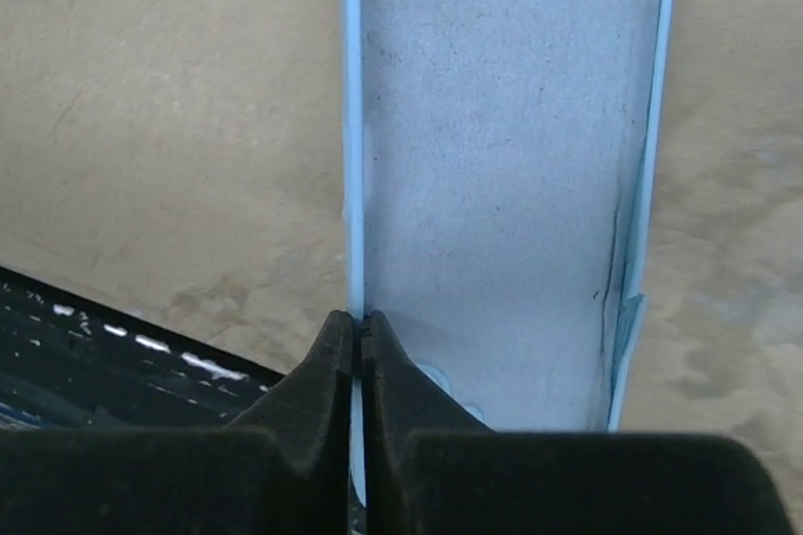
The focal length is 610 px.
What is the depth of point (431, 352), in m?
0.17
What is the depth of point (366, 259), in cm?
16.4
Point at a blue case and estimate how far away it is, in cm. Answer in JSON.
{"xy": [510, 11], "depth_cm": 14.9}
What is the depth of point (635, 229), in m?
0.16
